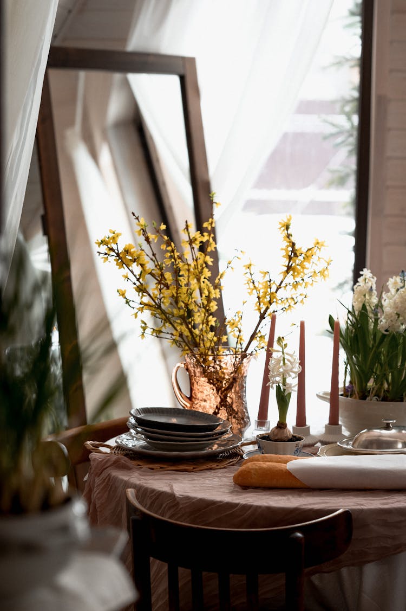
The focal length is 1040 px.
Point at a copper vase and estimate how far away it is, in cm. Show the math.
Position in the image: (216, 387)
Opposite edges: (184, 358), (249, 417)
Span in pixels = √((249 − 184)² + (417 − 358)²) = 88 px
Actual span ≈ 20.7 cm
Depth = focal length × actual span ÷ span in pixels = 1040 × 20.7 ÷ 88 = 244.6 cm
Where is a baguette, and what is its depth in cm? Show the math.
Position in the image: (267, 476)
Opposite edges: (235, 473), (308, 486)
Span in pixels = √((308 − 235)² + (486 − 473)²) = 74 px
Actual span ≈ 15.3 cm
Depth = focal length × actual span ÷ span in pixels = 1040 × 15.3 ÷ 74 = 215.0 cm
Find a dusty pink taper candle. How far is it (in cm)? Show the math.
Position in the image: (266, 374)
Opposite edges: (262, 420), (273, 314)
Span in pixels = √((273 − 262)² + (420 − 314)²) = 107 px
Actual span ≈ 26.1 cm
Depth = focal length × actual span ÷ span in pixels = 1040 × 26.1 ÷ 107 = 253.7 cm
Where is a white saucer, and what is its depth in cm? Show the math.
Position in the image: (259, 453)
Opposite edges: (243, 455), (313, 455)
Span in pixels = 313 − 243 = 70 px
Actual span ≈ 15.8 cm
Depth = focal length × actual span ÷ span in pixels = 1040 × 15.8 ÷ 70 = 234.7 cm
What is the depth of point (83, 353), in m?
1.32
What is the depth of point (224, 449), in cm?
233.0
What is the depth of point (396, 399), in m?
2.48
